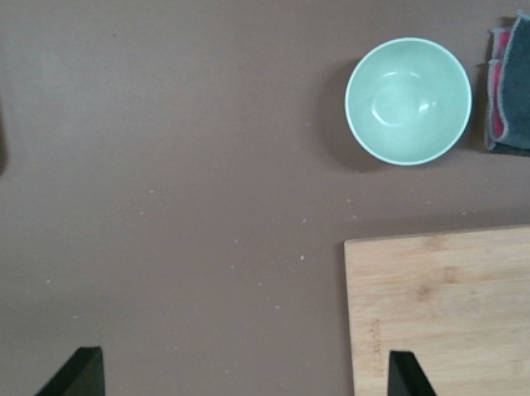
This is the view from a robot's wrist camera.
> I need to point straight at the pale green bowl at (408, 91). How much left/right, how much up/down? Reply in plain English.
Move 5.6 inches right and 4.6 inches up to align with the pale green bowl.
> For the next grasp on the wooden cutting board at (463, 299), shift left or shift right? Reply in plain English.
The wooden cutting board? right.
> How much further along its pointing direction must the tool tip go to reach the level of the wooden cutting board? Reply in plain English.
The wooden cutting board: 13.6 inches.
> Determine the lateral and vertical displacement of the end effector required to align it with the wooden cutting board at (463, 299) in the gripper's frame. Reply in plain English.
The sideways and vertical offset from the gripper's axis to the wooden cutting board at (463, 299) is 8.3 inches right and 4.1 inches down.
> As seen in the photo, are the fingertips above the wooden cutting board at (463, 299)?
No.
